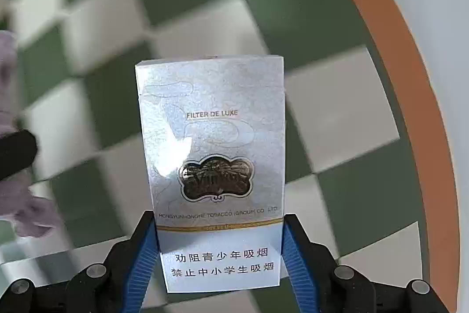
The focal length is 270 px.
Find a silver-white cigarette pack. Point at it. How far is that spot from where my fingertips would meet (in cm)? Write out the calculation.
Where the fingertips would meet: pixel (221, 224), depth ≈ 12.9 cm
Silver-white cigarette pack: pixel (215, 158), depth ≈ 11.6 cm
Ahead = object depth - fingertip depth = 11.6 - 12.9 = -1.3 cm
Right of the fingertips ≈ -0.3 cm
Down from the fingertips ≈ -3.2 cm
Straight-line distance = sqrt(ahead^2 + right^2 + down^2) = sqrt((-1.3)^2 + (-0.3)^2 + (-3.2)^2) = 3.5 cm
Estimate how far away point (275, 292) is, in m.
0.221
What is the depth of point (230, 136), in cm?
11.5
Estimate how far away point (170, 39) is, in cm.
22.2
